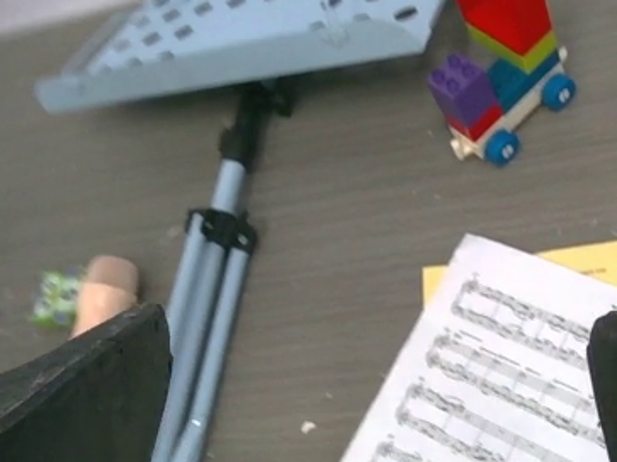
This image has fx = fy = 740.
What depth would a depth sensor at the camera report for point (323, 315) (centimeters)? Tell me briefly. Point (323, 315) has a depth from the camera of 58.0 cm.
What depth would a depth sensor at the camera report for point (34, 354) (centimeters)? Tell me briefly. Point (34, 354) has a depth from the camera of 69.9 cm.
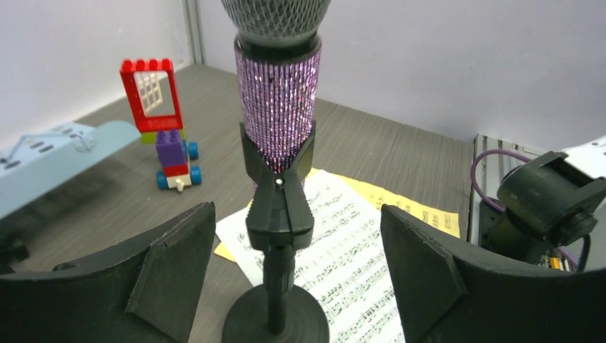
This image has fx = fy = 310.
What depth would a depth sensor at the camera report for point (249, 258) (centimeters)? Tell me briefly. Point (249, 258) has a depth from the camera of 38.5 cm.
What depth would a depth sensor at the camera report for point (83, 260) (centimeters)? Tell me briefly. Point (83, 260) has a depth from the camera of 8.0 cm.
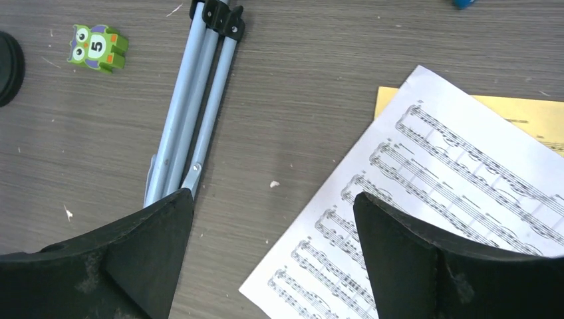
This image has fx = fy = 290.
What depth would a depth sensor at the camera report for point (149, 123) (centimeters)? Tell me briefly. Point (149, 123) has a depth from the camera of 34.7 cm.
What depth would a depth sensor at the camera report for point (370, 289) (centimeters)? Tell me briefly. Point (370, 289) has a depth from the camera of 28.3 cm.
